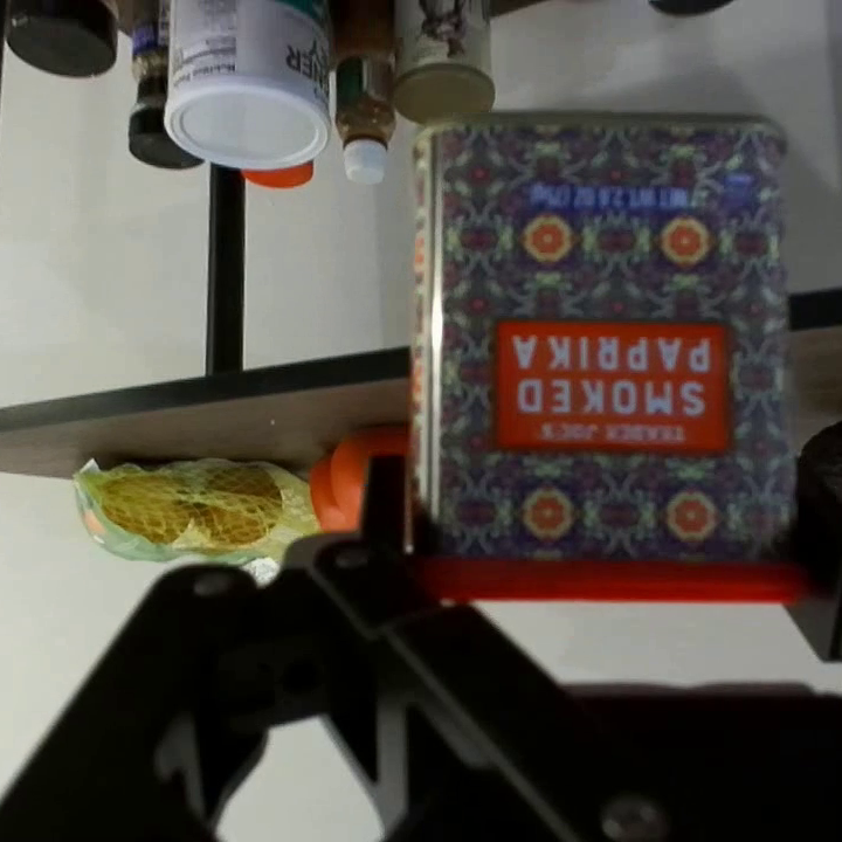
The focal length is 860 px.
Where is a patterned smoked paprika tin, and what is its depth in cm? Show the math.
Position in the image: (605, 280)
Edge pixels: (601, 560), (605, 113)
Size in pixels = sqrt((605 - 601)^2 + (560 - 113)^2) = 447 px
Actual size ≈ 7.3 cm
Distance from the camera = focal length * actual size / size in pixels = 860 * 7.3 / 447 = 14.0 cm
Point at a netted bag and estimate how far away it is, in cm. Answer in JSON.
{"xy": [201, 509], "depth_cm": 49.6}
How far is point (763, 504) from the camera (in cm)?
13.6
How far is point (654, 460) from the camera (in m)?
0.14
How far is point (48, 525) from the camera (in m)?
0.97
